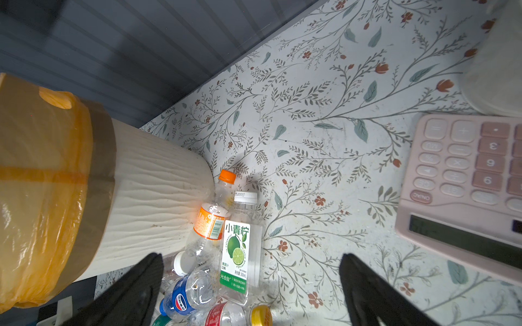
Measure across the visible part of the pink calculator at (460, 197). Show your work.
Actual span ≈ 14.6 cm
Edge pixels: (458, 262), (464, 115)
Span in the image = √((464 − 458)² + (262 − 115)²) = 147 px
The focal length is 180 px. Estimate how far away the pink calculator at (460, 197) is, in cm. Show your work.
Depth = focal length × actual span / span in the image = 180 × 14.6 / 147 = 17.9 cm
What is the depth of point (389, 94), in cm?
25.4
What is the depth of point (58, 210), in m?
0.187
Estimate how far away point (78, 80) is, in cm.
47.5
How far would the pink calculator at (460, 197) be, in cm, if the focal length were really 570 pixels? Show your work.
Depth = focal length × actual span / span in the image = 570 × 14.6 / 147 = 56.6 cm
